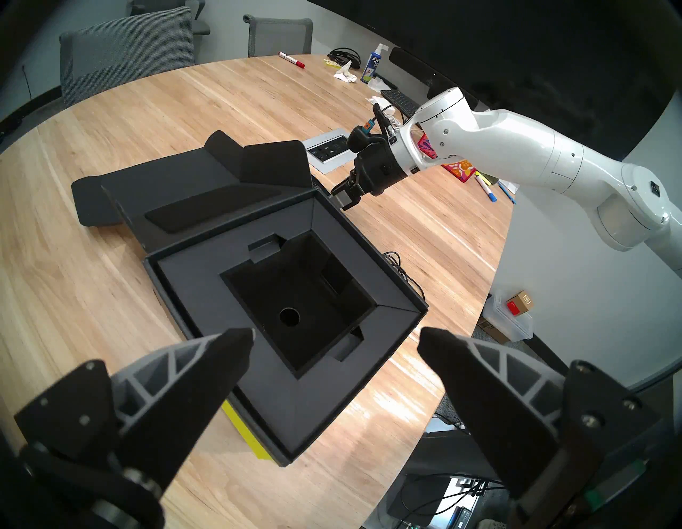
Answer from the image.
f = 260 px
The spot at pixel (421, 495) is at a depth of 73.5cm.
The spot at pixel (561, 276) is at a depth of 131.4cm.
The distance separating the spot at pixel (561, 276) and the spot at pixel (307, 73) is roughly 166.4cm.
The spot at pixel (293, 342) is at a depth of 30.5cm.
